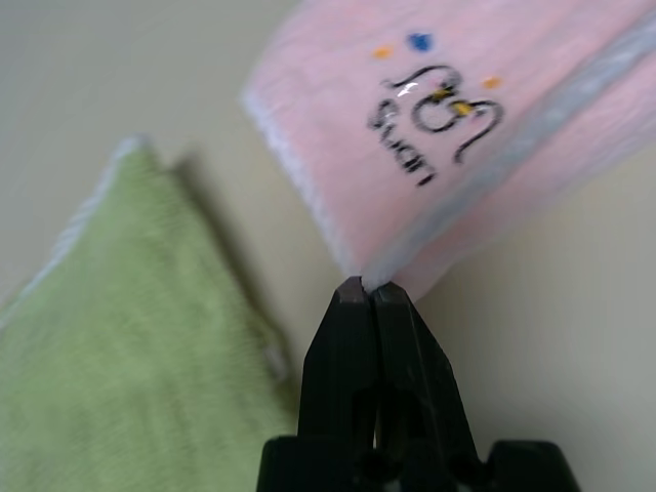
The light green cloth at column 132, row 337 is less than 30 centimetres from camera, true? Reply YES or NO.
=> YES.
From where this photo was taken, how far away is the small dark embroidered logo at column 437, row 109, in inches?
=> 6.0
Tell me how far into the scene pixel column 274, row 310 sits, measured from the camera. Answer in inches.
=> 7.4
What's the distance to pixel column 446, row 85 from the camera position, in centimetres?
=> 15.2
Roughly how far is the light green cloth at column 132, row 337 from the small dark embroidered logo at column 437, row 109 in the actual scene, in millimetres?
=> 144
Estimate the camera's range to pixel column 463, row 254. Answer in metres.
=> 0.143
